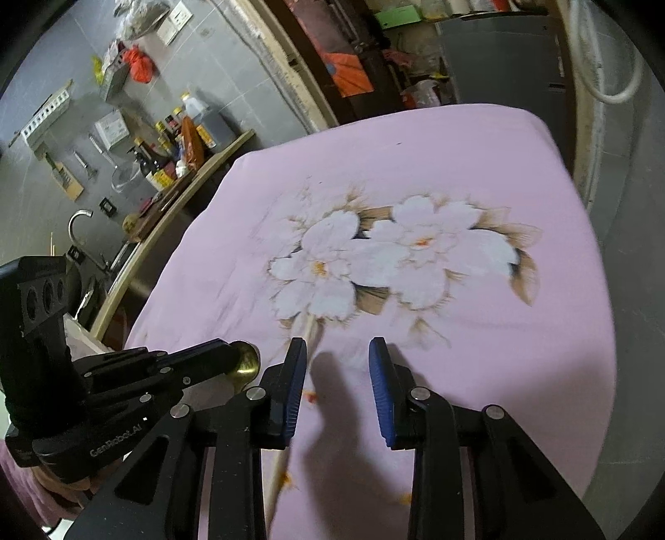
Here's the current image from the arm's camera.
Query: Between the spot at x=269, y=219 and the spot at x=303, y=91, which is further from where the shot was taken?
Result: spot at x=303, y=91
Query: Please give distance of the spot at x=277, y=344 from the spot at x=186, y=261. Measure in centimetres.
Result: 22.7
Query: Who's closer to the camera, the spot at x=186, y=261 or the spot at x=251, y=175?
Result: spot at x=186, y=261
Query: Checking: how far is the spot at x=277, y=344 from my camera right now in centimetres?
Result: 15.0
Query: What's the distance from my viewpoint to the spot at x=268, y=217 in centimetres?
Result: 25.1
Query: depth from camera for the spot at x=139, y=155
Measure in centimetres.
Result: 69.9
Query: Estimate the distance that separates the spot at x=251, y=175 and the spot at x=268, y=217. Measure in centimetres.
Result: 14.1
